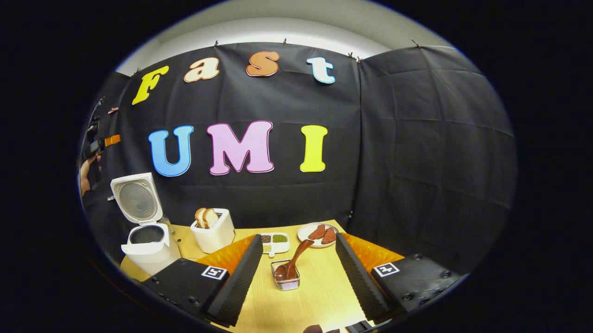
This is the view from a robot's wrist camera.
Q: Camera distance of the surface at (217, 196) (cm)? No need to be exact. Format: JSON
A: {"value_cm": 77}
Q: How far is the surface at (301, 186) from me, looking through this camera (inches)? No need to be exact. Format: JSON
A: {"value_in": 35}
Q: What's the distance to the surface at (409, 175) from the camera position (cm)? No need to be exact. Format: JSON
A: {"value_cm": 64}
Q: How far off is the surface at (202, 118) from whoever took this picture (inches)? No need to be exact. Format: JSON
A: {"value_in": 26}
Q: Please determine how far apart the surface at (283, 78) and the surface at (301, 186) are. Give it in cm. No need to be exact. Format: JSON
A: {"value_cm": 77}
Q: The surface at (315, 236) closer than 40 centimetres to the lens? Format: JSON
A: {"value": false}
